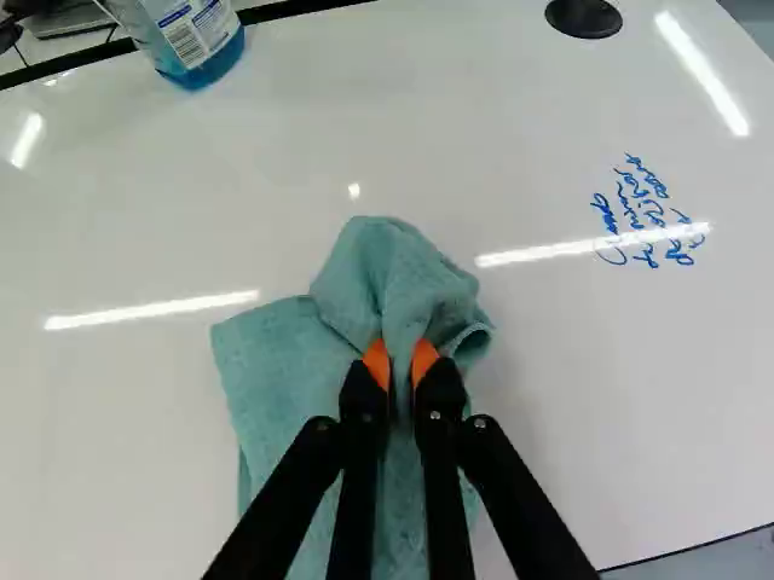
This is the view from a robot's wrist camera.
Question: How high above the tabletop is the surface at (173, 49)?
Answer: 4.3 cm.

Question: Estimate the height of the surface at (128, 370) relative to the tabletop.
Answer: 0.0 cm.

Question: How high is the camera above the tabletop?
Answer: 21.5 cm.

